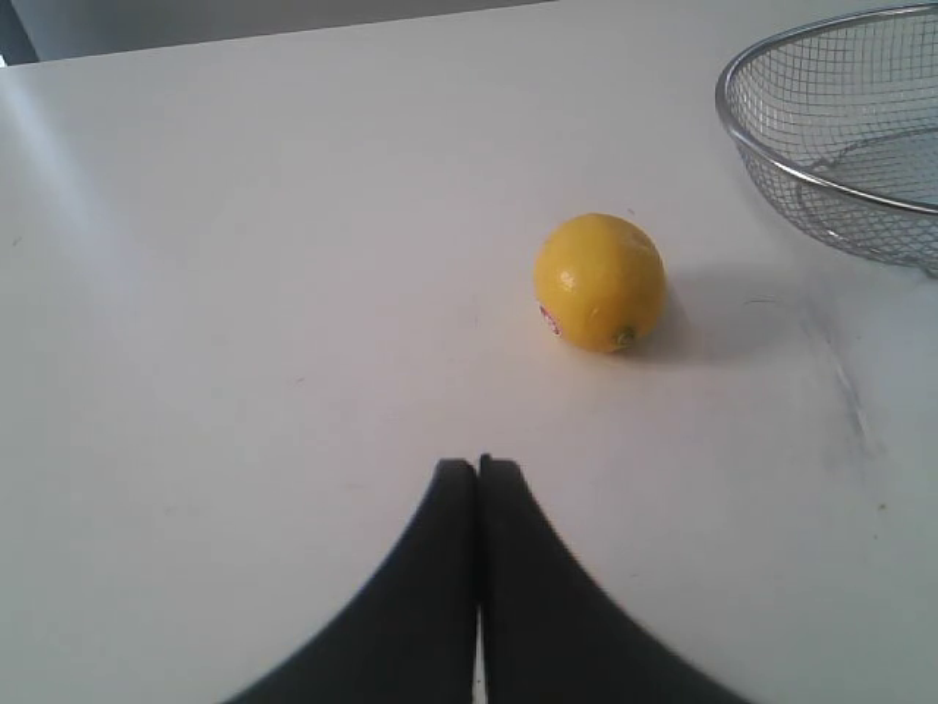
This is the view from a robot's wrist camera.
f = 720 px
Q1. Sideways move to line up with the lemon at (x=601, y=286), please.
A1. right: 5.2 centimeters

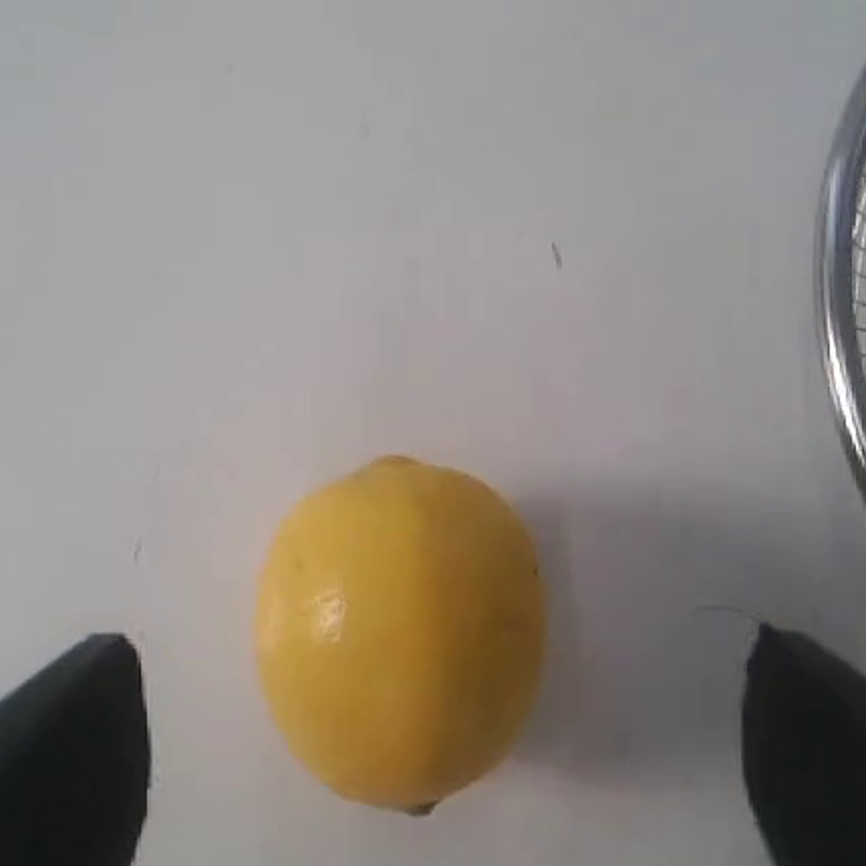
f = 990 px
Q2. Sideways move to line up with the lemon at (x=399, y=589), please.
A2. left: 0.8 centimeters

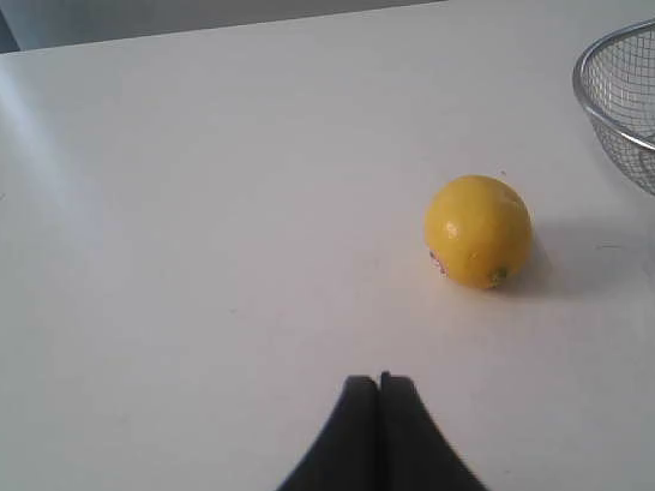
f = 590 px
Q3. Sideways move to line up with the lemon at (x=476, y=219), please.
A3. right: 5.1 centimeters

